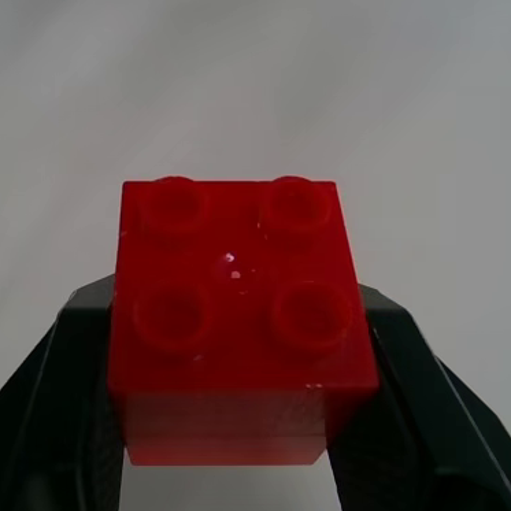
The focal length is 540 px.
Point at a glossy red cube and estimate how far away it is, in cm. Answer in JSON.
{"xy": [243, 363], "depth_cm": 6.4}
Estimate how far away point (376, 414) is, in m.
0.065
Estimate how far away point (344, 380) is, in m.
0.063
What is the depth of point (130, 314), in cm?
6.8
